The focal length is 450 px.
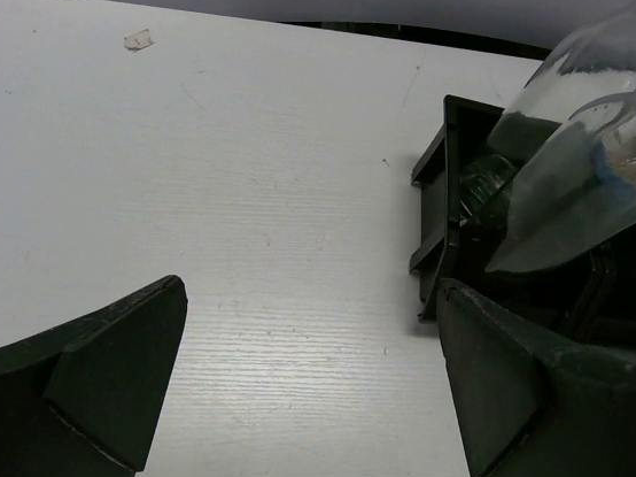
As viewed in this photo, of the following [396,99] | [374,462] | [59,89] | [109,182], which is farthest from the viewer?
[396,99]

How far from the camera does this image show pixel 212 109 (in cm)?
41.9

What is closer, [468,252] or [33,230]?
[468,252]

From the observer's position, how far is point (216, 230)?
369 millimetres

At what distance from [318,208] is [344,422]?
174 millimetres

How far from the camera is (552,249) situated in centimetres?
29.1

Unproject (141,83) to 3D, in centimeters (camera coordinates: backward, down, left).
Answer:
(-41.8, -14.4, 16.4)

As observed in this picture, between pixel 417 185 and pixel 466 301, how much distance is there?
31.7 centimetres

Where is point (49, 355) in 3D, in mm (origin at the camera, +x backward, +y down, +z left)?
(-81, 21, 48)

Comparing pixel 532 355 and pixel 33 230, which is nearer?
pixel 532 355

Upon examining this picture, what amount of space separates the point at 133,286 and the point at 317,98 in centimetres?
24.8

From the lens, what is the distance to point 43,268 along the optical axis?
0.332 metres

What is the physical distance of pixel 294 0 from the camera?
1.637 ft

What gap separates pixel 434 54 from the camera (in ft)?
1.659

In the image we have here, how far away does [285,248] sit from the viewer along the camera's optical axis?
37.2cm

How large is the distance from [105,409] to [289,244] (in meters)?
0.281

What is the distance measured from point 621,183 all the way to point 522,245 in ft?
0.289

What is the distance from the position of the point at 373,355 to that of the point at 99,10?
1.383 feet

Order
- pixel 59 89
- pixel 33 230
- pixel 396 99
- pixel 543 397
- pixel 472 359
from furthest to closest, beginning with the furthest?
pixel 396 99
pixel 59 89
pixel 33 230
pixel 472 359
pixel 543 397

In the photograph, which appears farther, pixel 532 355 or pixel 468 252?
pixel 468 252

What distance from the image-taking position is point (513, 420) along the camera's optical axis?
88 millimetres

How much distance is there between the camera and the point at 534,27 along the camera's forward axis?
548 millimetres

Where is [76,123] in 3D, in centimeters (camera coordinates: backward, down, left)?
(-38.8, -9.9, 20.8)
